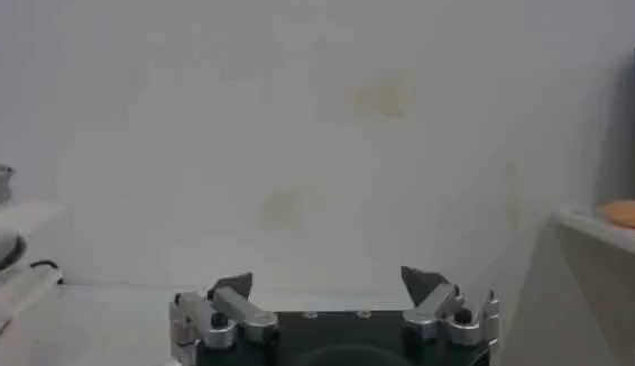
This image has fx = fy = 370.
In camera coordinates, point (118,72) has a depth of 0.545 meters.
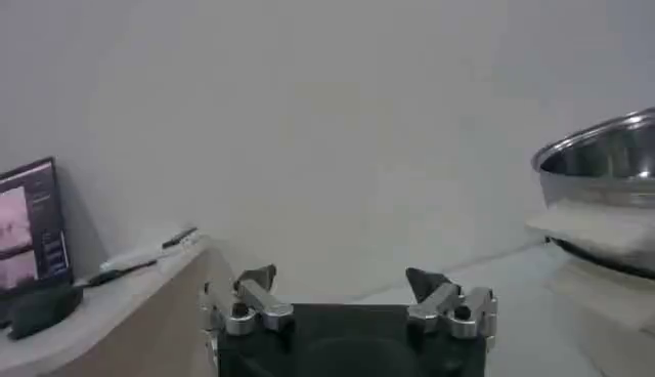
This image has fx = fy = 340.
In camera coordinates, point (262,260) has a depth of 0.668 meters.
